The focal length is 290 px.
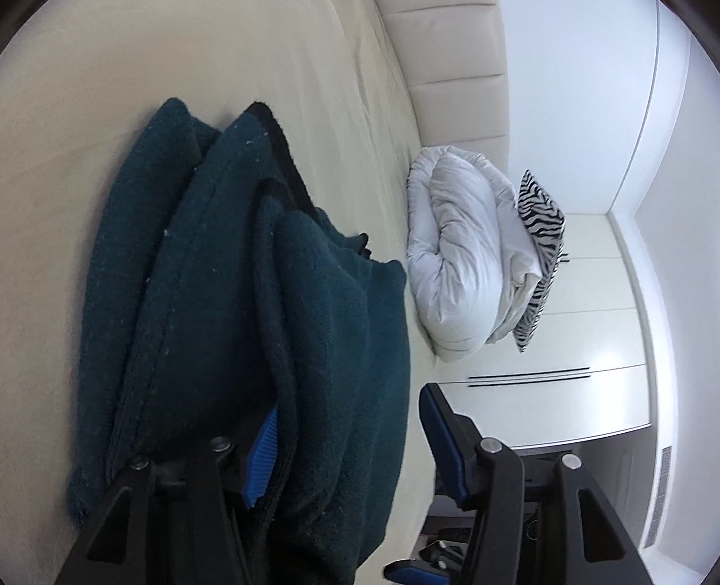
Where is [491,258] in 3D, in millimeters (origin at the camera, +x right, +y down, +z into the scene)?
(316, -87, 653)

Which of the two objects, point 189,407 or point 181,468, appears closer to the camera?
point 181,468

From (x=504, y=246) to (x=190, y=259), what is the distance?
0.741 meters

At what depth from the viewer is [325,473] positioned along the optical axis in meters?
0.099

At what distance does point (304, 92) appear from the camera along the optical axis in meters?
0.193

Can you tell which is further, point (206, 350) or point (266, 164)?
point (266, 164)

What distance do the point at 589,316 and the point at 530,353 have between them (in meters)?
0.596

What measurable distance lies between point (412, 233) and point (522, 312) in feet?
1.354

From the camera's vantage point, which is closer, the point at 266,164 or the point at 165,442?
the point at 165,442

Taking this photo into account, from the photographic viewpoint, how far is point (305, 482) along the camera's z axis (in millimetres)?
92

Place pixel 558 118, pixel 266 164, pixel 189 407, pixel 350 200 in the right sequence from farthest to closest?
1. pixel 558 118
2. pixel 350 200
3. pixel 266 164
4. pixel 189 407

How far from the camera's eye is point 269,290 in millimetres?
117

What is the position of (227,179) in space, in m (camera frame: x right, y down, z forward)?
(-0.056, -0.049, 0.109)

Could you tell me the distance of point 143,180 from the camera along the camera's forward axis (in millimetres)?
74

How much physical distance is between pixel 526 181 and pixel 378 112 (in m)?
0.472

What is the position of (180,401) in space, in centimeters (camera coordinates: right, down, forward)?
(-6.3, 3.7, 8.3)

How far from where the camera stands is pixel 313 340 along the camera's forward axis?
0.367ft

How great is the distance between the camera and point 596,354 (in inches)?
62.53

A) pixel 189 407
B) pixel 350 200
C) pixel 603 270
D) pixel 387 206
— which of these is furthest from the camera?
pixel 603 270

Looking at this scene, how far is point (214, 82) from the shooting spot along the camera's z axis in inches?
3.95

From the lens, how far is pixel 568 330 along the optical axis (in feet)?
5.722

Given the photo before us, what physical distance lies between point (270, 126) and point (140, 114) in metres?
0.075

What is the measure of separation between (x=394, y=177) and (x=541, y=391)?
71.59 inches
